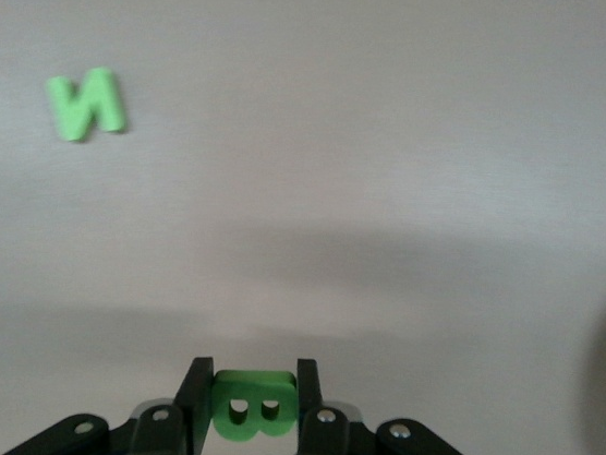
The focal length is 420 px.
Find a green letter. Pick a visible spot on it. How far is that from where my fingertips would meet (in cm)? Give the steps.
Where the fingertips would meet: pixel (253, 395), depth ~ 16.4 cm
Green letter: pixel (96, 99), depth ~ 20.7 cm
Ahead = object depth - fingertip depth = 20.7 - 16.4 = 4.3 cm
Right of the fingertips ~ -8.0 cm
Down from the fingertips ~ -12.9 cm
Distance = sqrt(ahead**2 + right**2 + down**2) = sqrt(4.3**2 + (-8.0)**2 + (-12.9)**2) = 15.8 cm
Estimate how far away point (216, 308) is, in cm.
23.0
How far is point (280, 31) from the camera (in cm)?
21.8
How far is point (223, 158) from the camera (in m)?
0.222
